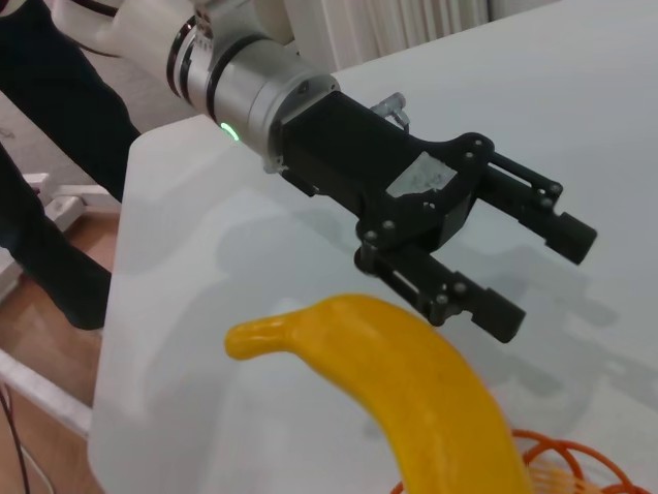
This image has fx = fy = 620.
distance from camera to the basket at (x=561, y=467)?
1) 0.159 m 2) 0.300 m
2
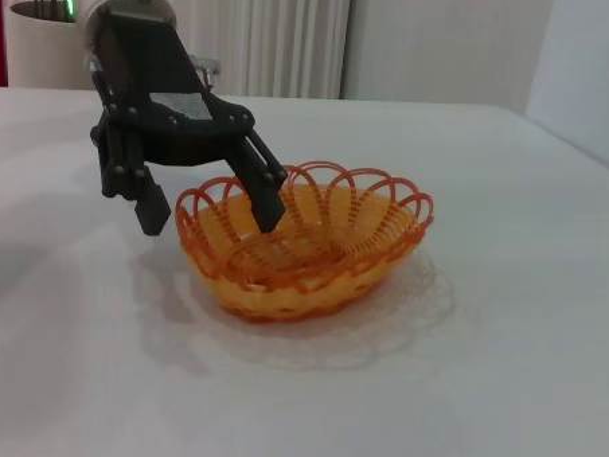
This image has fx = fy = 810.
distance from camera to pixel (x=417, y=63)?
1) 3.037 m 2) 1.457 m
2
